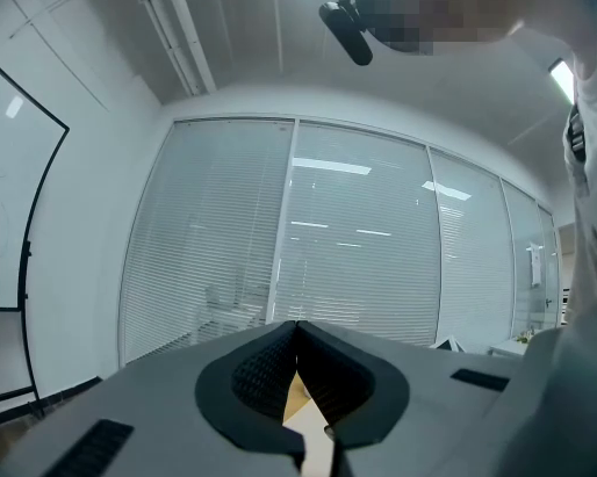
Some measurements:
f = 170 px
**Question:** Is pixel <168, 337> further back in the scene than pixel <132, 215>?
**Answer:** No

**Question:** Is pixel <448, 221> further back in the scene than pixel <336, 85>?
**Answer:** No

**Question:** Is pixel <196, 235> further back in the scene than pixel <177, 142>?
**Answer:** No

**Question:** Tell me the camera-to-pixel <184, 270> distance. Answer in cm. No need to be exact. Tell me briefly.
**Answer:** I'd estimate 102 centimeters.

